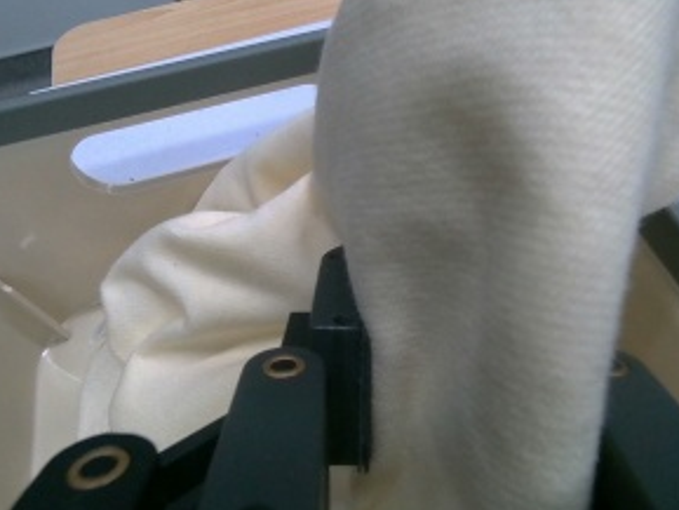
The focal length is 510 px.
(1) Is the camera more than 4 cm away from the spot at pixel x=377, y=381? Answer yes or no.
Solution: yes
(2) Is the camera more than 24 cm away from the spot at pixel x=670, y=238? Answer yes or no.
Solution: no
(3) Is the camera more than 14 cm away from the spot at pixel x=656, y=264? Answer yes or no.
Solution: no
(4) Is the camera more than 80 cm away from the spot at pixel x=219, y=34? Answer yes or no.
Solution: no
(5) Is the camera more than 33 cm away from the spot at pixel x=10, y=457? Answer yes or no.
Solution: no
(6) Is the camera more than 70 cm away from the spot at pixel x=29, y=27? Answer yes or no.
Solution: yes
